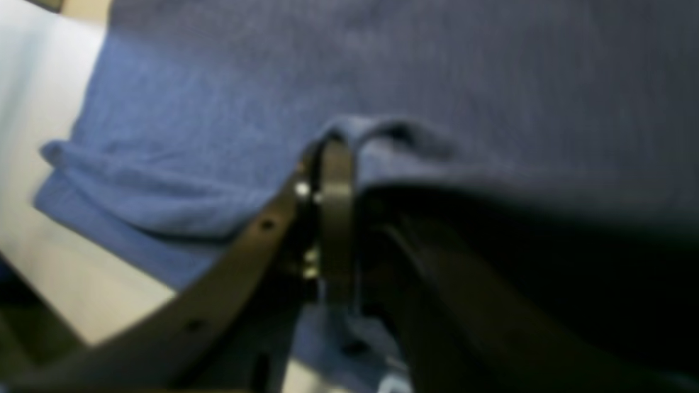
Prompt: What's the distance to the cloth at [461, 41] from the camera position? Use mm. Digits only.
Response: 200

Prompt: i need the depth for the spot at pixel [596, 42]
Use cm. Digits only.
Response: 16.5

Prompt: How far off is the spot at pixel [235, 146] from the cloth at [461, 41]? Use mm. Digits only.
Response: 173

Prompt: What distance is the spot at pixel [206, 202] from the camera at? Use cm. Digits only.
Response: 28.1

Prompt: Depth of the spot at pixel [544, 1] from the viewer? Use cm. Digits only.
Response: 18.0

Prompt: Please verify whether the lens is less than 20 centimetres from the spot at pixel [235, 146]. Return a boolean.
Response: false

